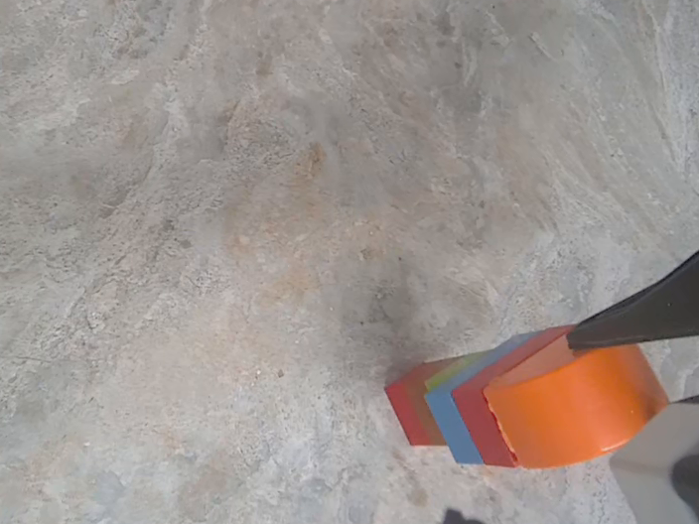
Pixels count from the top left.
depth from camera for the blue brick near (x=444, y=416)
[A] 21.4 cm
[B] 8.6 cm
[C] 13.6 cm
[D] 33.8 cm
D
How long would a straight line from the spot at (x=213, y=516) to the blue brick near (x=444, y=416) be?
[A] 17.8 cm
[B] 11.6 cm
B
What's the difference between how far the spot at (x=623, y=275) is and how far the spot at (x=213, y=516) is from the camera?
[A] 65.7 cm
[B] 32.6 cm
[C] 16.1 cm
C
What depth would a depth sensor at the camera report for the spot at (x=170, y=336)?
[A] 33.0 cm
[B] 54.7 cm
A
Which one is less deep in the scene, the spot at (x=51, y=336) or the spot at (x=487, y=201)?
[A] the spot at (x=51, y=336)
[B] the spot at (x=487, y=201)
A
